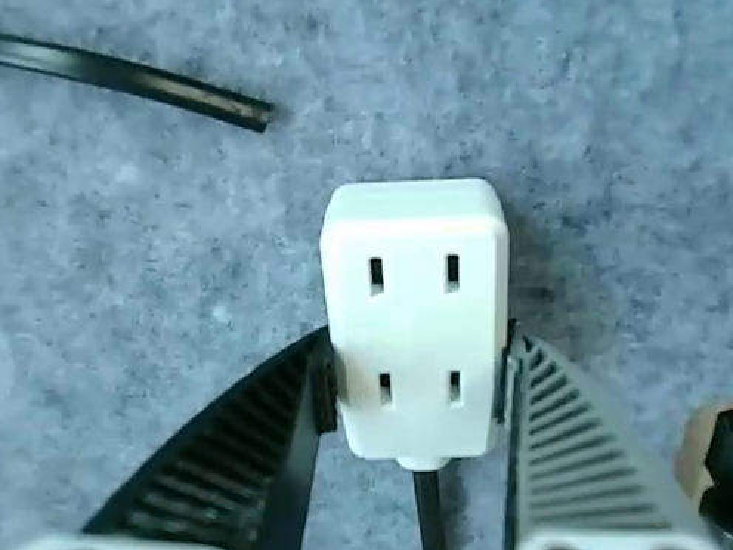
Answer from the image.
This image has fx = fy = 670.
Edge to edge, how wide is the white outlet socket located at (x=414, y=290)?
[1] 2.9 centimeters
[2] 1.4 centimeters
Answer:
1
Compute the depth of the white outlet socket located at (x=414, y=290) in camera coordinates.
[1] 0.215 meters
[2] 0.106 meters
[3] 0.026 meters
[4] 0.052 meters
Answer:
2
